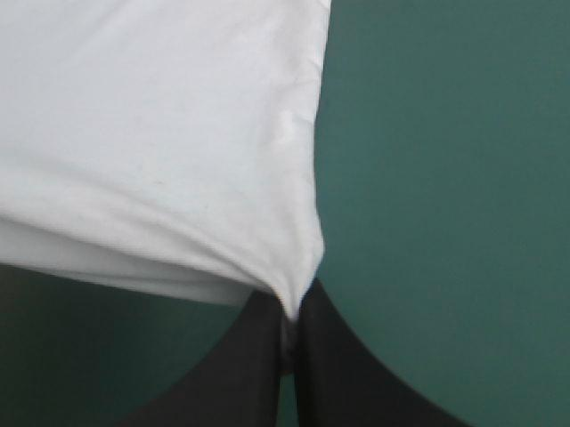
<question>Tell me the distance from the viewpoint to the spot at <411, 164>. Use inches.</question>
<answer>Depth: 12in.</answer>
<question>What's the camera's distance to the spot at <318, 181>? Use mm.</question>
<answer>292mm.</answer>
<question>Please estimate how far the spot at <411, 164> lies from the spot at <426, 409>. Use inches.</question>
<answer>My estimate is 10in.</answer>
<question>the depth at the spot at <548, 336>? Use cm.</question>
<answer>That's 27cm.</answer>
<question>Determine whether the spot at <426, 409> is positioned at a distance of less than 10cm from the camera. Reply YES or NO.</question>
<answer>YES</answer>
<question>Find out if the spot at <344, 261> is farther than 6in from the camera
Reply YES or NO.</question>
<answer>YES</answer>
